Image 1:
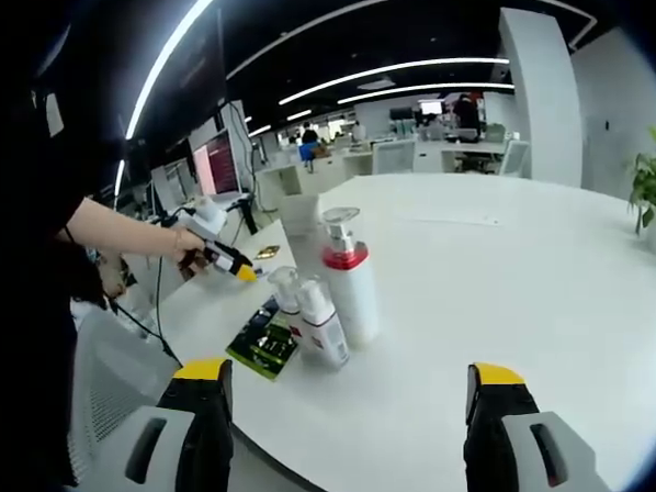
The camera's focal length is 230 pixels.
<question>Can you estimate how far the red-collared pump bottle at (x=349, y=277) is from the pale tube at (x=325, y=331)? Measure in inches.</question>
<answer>2.3 inches</answer>
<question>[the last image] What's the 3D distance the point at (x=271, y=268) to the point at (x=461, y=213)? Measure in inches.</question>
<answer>20.0 inches</answer>
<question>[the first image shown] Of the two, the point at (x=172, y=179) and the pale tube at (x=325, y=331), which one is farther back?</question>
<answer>the point at (x=172, y=179)</answer>
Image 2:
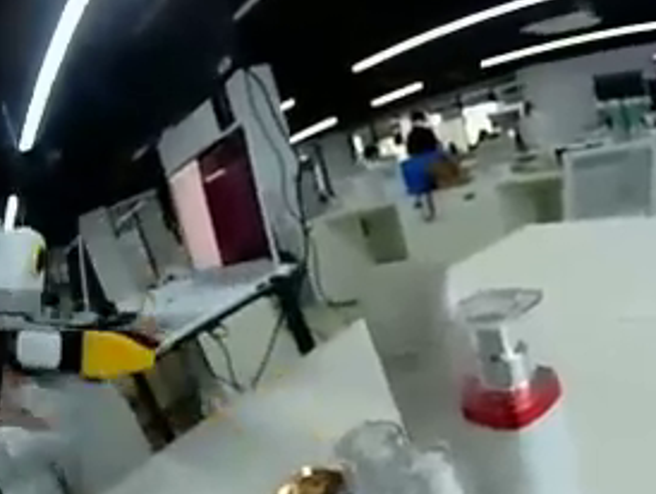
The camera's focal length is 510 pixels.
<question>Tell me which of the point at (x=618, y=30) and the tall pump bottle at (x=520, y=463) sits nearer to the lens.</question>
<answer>the tall pump bottle at (x=520, y=463)</answer>
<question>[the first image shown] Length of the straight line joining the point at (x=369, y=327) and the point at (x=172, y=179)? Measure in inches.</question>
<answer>202.3 inches</answer>
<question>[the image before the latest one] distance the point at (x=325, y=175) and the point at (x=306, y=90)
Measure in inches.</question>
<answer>120.9 inches</answer>
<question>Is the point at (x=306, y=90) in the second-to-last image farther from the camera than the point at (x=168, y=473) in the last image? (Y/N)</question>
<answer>Y</answer>
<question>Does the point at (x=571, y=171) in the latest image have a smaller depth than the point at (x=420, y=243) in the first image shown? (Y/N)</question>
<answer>N</answer>
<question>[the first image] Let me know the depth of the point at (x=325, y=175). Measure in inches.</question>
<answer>111.4 inches</answer>
